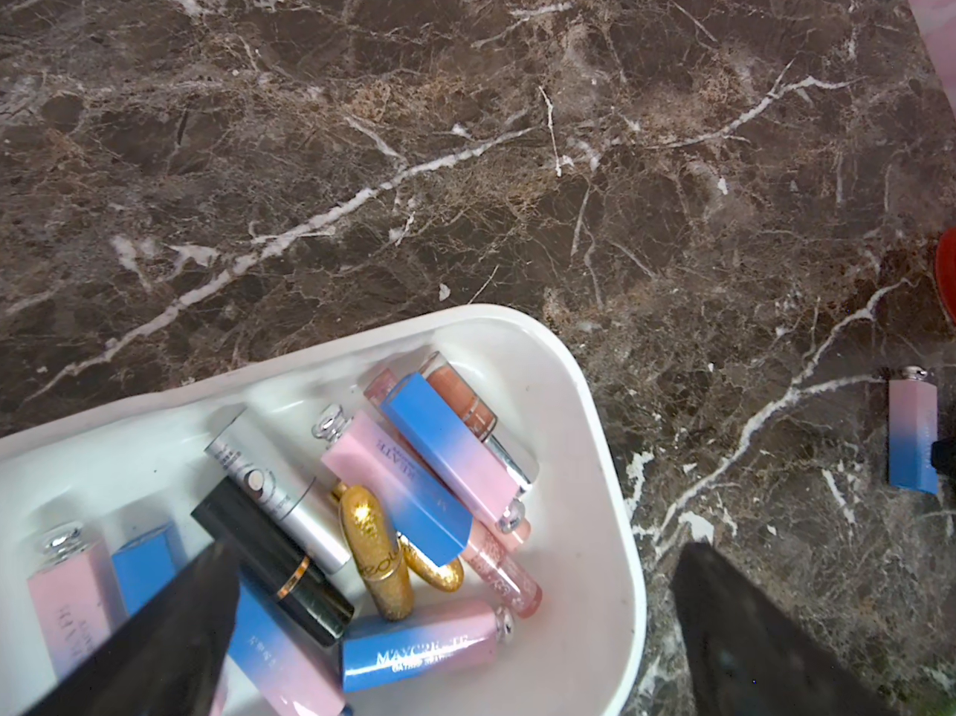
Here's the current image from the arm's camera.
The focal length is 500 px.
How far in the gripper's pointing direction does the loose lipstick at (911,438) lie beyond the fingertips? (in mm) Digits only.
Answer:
201
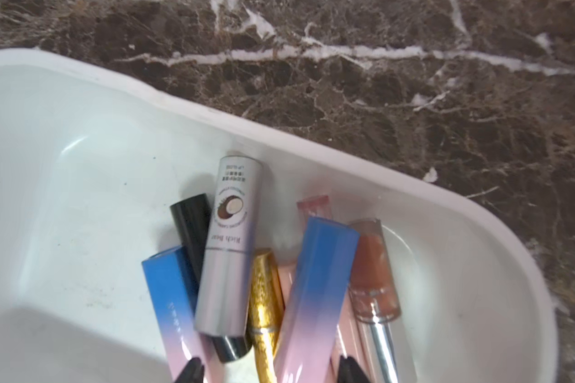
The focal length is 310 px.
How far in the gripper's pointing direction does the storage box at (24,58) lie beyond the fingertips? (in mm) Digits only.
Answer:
54
